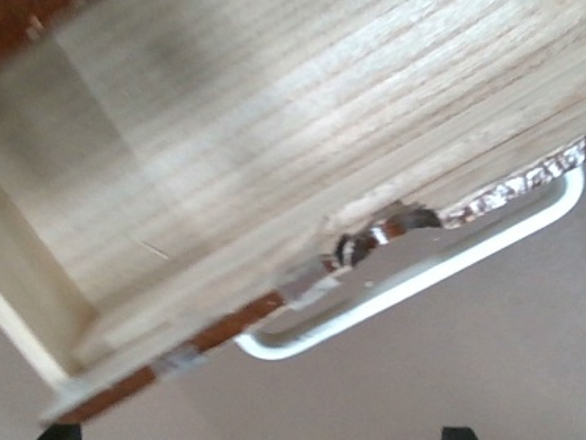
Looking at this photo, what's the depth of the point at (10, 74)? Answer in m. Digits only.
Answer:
0.275
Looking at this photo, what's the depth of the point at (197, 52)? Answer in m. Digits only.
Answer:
0.270
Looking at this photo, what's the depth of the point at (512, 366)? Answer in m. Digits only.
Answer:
0.436
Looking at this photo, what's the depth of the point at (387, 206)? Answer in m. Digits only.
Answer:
0.246
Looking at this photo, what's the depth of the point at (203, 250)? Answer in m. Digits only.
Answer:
0.297
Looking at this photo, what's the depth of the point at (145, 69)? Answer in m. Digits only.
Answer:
0.273
